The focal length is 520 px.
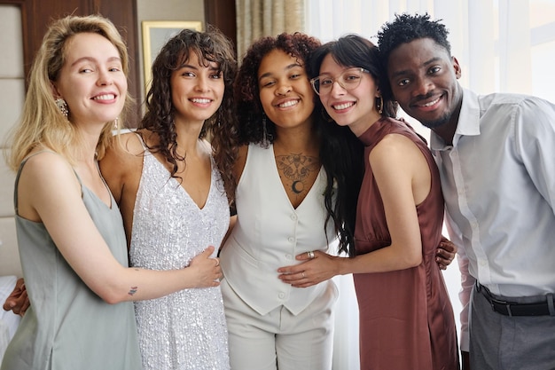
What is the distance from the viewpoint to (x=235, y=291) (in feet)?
6.24

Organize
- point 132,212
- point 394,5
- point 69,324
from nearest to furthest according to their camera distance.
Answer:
point 69,324 < point 132,212 < point 394,5

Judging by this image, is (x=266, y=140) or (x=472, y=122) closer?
(x=472, y=122)

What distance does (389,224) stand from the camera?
5.12 feet

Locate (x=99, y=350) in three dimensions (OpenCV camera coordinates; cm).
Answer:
(-47, 44, 137)

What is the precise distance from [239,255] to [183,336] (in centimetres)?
40

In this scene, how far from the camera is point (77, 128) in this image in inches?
56.7

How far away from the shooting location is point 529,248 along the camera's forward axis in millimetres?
1354

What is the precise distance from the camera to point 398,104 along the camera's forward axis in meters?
1.71

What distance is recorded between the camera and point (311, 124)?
1.95 m

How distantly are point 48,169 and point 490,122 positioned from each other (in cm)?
114

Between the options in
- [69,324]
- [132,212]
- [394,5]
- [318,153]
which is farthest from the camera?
[394,5]

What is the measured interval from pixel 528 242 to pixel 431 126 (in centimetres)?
41

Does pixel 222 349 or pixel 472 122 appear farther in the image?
pixel 222 349

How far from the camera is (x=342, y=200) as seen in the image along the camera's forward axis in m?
1.82

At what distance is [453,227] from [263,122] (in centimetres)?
79

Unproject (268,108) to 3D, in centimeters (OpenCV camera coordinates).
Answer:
(-3, -28, 186)

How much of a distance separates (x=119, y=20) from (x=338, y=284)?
259 centimetres

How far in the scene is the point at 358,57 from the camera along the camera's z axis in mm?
1679

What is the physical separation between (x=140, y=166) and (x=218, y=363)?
0.69 m

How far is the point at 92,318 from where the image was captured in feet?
4.48

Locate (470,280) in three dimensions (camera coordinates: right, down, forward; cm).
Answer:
(65, 32, 173)

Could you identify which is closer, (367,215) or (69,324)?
(69,324)
